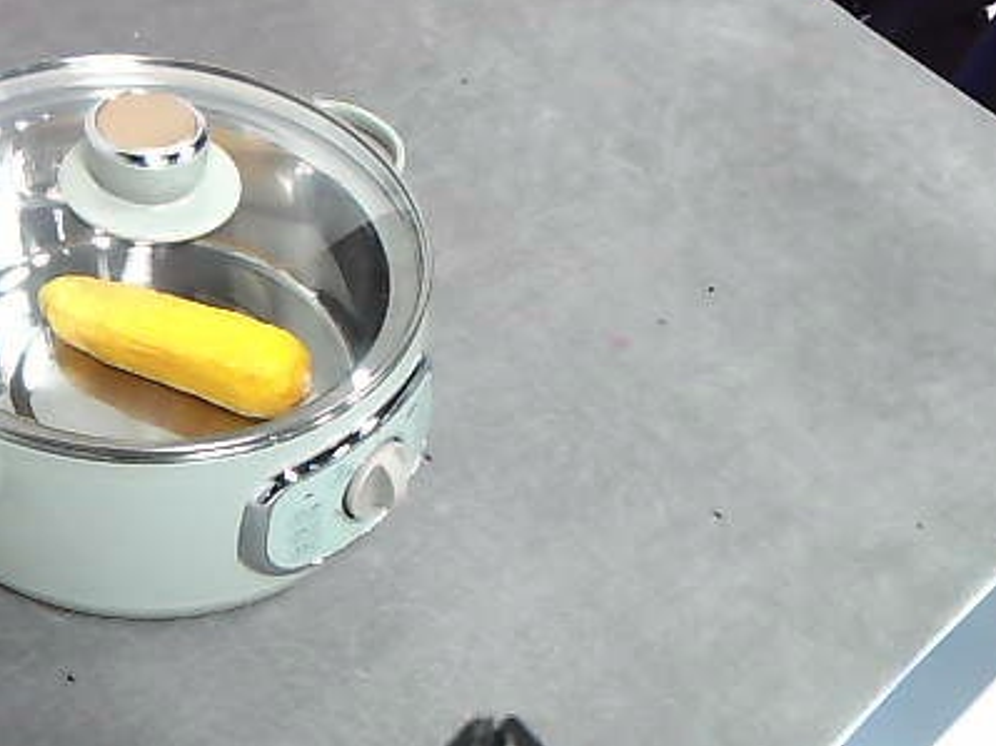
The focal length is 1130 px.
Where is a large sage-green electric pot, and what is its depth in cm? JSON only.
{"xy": [128, 515], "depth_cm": 44.3}
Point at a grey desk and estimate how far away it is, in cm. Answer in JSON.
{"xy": [725, 405], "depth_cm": 68.5}
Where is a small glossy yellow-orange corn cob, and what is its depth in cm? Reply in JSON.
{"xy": [178, 343], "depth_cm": 52.5}
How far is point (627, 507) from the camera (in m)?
0.628
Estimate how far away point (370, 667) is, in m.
0.544
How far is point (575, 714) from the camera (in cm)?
55.1
